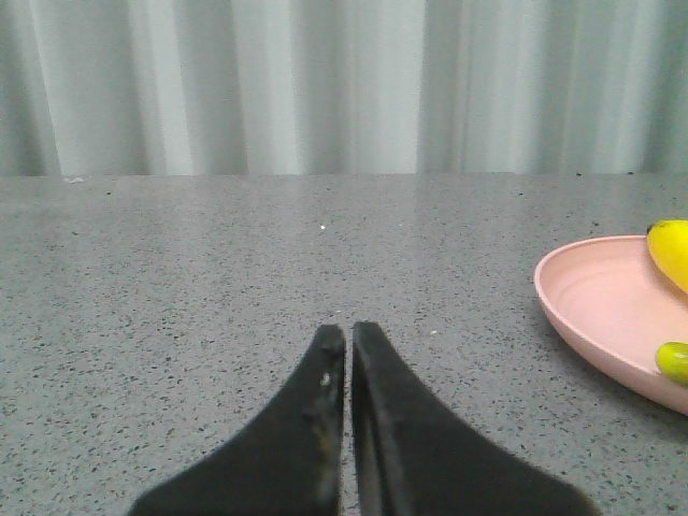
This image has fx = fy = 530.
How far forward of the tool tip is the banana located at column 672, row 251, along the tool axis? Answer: 214 millimetres
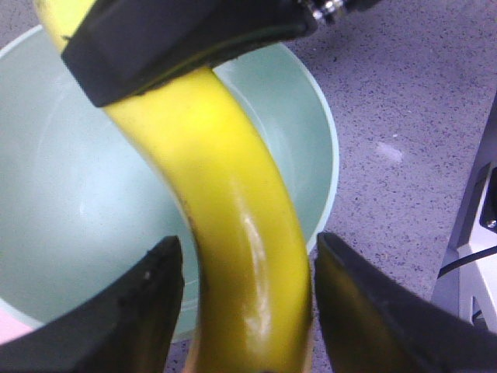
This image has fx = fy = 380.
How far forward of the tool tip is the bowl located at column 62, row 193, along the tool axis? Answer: 124 millimetres
